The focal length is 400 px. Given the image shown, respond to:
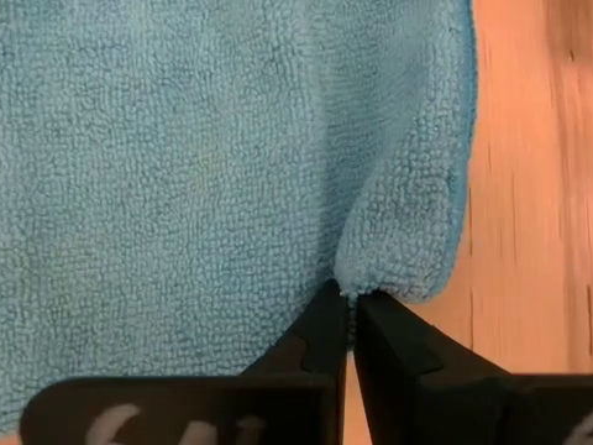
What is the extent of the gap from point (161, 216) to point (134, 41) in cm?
5.0

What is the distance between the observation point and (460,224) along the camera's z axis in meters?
0.101

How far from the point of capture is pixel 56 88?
0.111 meters

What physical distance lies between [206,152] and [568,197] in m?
0.113

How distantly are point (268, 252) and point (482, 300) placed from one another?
6.7cm

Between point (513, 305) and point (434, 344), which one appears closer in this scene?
point (434, 344)

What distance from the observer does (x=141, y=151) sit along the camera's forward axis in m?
0.113

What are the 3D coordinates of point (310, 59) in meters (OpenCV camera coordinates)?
(0.004, -0.047, 0.117)

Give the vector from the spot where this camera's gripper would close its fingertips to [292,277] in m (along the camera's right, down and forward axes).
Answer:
(-0.015, -0.005, 0.003)

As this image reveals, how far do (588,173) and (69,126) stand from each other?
0.157m

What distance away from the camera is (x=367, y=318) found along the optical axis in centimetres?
8.1

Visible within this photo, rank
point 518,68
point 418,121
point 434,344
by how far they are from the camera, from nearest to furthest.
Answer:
point 434,344 → point 418,121 → point 518,68

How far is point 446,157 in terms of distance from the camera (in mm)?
99

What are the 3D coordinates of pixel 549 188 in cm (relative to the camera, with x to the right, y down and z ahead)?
(8.0, -1.1, 12.4)

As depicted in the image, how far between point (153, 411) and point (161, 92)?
98 millimetres

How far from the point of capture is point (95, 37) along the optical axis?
113 mm

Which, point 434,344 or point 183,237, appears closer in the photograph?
point 434,344

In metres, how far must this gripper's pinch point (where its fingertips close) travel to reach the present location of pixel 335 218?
0.022

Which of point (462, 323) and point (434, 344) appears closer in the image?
point (434, 344)

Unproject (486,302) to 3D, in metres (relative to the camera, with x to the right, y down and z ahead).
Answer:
(0.058, 0.025, 0.121)

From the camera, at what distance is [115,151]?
112mm

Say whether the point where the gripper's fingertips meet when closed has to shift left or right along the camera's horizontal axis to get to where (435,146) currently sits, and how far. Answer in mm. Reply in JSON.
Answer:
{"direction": "right", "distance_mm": 21}

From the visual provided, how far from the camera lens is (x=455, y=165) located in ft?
0.327

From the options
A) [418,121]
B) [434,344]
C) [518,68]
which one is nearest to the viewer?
[434,344]

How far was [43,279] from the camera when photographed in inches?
4.29

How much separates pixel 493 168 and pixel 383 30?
54 mm
